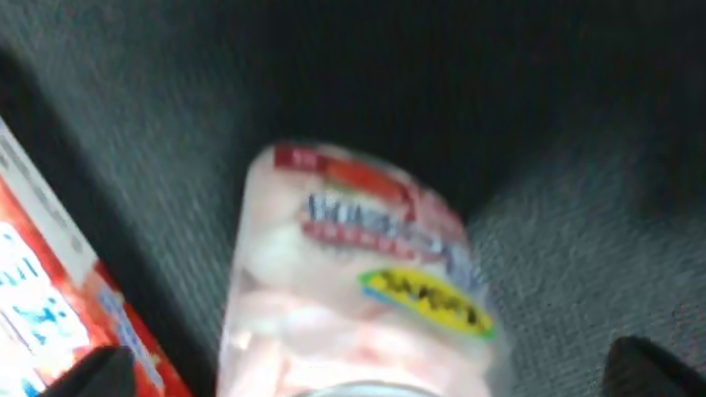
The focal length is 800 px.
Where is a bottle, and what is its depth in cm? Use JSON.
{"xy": [366, 363], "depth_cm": 8.6}
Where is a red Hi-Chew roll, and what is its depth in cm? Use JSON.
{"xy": [17, 297], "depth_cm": 13.5}
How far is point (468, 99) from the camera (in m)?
0.144
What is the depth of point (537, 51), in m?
0.141
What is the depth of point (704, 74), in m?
0.143
